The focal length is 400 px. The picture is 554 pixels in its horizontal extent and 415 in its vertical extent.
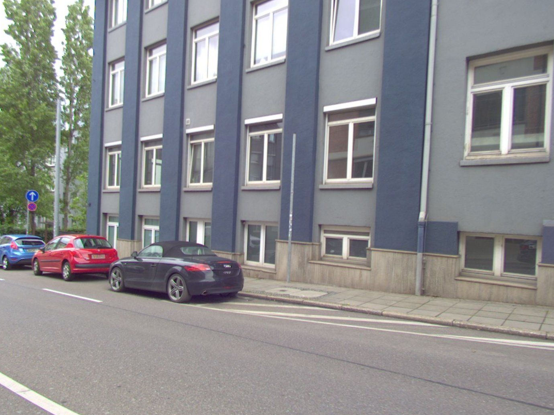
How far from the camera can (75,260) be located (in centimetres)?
1193

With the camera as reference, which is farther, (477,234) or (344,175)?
(344,175)

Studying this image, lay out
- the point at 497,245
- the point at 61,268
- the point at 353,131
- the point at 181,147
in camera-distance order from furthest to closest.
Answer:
the point at 181,147 > the point at 353,131 > the point at 61,268 > the point at 497,245

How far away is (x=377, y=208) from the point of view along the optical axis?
34.3 feet

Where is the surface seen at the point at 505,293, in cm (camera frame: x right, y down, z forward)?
(464, 171, 854)

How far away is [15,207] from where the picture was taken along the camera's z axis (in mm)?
31215

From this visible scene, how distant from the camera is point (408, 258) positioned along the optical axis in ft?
31.8

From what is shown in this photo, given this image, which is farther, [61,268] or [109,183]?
[109,183]

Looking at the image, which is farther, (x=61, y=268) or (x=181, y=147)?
(x=181, y=147)

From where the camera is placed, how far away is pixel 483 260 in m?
9.23

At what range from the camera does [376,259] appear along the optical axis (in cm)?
1018

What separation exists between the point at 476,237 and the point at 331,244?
3737 millimetres

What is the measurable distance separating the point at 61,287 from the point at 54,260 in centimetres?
228

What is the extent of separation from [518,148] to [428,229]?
244 cm

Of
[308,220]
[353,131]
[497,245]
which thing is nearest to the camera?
[497,245]

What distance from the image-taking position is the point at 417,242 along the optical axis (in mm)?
9656

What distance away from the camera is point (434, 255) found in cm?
937

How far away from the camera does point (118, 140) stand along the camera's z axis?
17.8m

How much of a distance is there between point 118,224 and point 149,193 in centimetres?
248

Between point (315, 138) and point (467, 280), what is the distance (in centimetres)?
525

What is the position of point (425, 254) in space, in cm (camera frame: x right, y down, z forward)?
(339, 106, 944)

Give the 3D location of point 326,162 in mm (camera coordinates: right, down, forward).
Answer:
(1364, -1236, 11499)

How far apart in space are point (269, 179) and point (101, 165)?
32.6 feet
